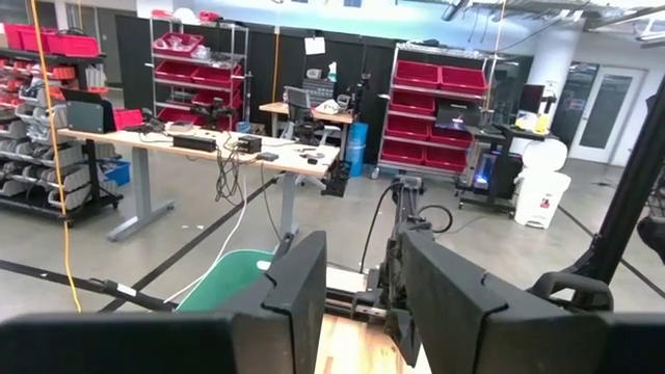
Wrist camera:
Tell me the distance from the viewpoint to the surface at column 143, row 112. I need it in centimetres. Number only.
266
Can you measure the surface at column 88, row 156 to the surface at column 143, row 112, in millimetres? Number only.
522
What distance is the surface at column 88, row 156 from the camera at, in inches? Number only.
101
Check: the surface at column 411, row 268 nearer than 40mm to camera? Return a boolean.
False
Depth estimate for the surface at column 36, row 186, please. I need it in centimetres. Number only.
255
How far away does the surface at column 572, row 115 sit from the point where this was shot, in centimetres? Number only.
507
